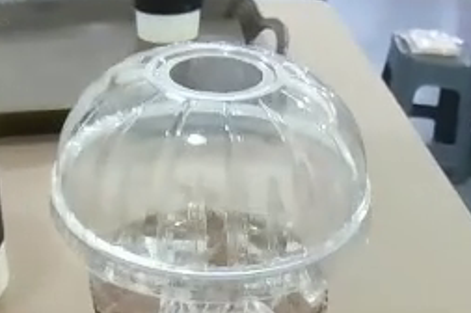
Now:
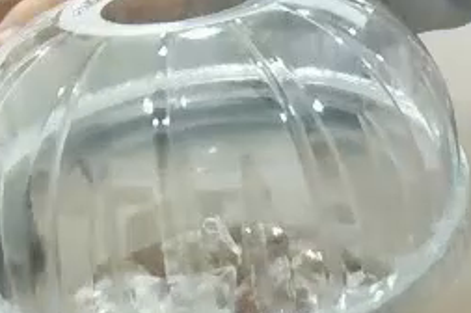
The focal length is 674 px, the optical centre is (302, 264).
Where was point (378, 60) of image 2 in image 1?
[327, 123]
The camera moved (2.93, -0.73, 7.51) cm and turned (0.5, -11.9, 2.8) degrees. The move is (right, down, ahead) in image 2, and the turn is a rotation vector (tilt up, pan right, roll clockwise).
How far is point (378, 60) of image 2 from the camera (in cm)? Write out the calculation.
In image 1: (327, 123)
Lens distortion: too large to triangulate
Estimated depth ~ 9.3 cm
